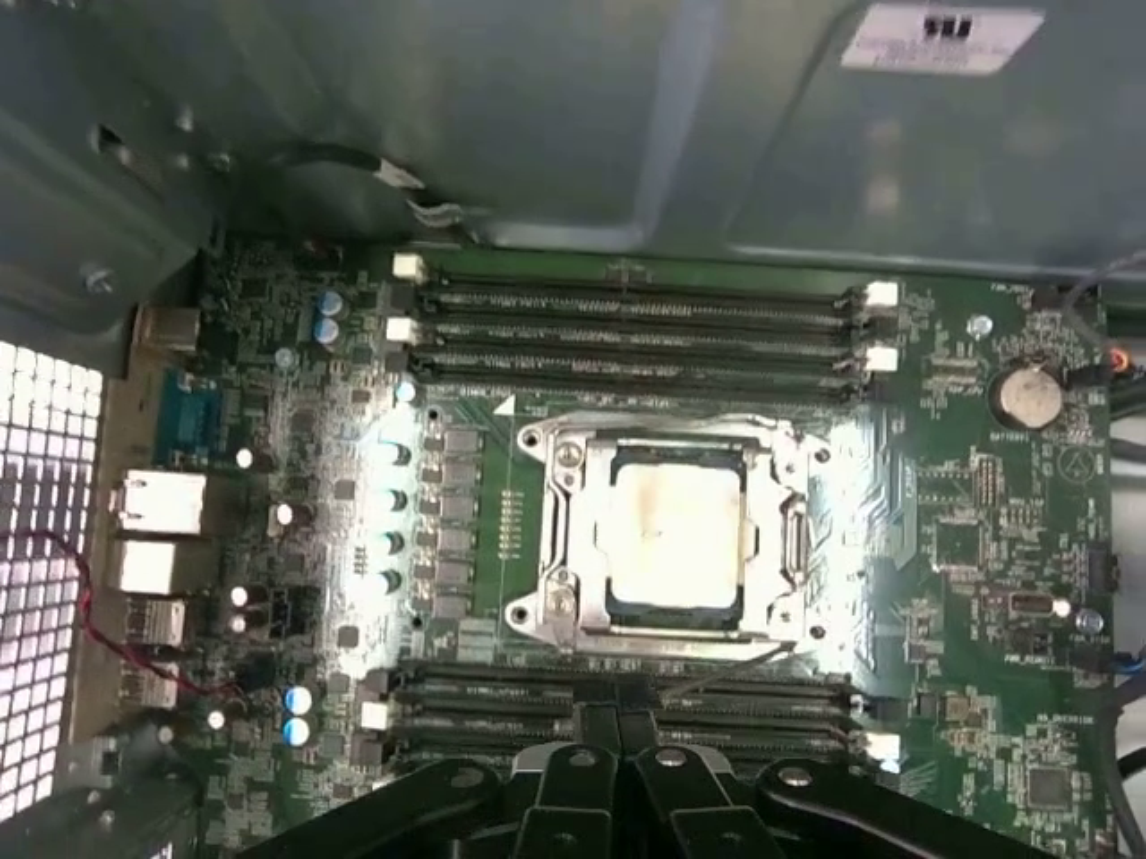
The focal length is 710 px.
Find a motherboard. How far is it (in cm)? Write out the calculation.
Location: (511, 475)
Edges: (219, 547), (1111, 559)
Apparent size = sqrt((1111 - 219)^2 + (559 - 547)^2) = 892 px
True size ≈ 28.9 cm
Depth = focal length * true size / apparent size = 710 * 28.9 / 892 = 23.0 cm
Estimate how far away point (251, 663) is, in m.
0.22
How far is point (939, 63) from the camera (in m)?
0.14
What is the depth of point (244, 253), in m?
0.24
